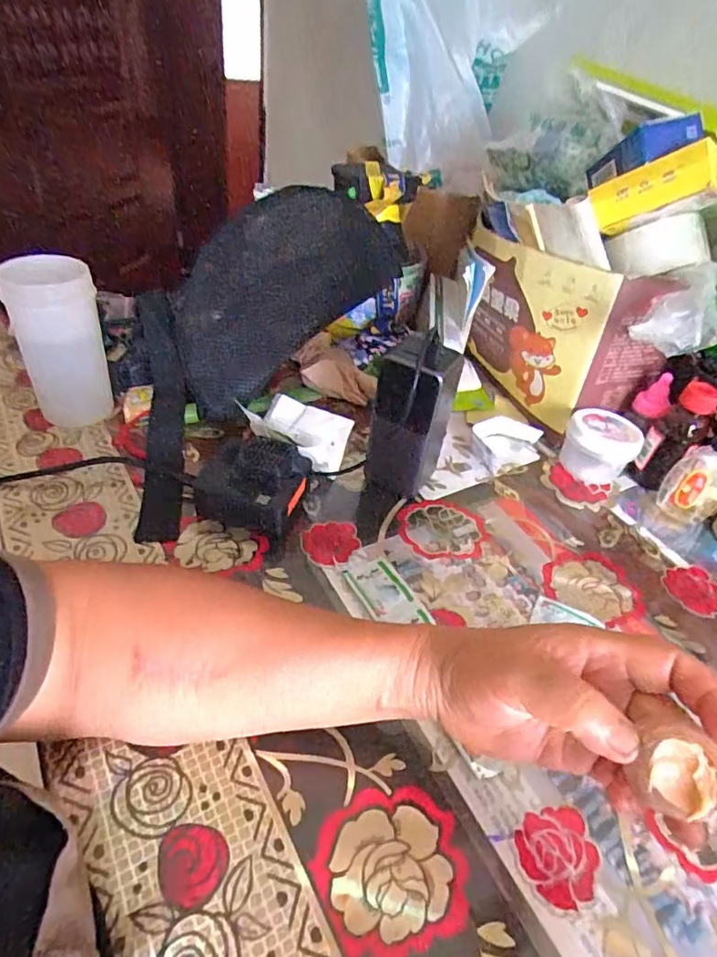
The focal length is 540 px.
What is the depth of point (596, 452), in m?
0.512
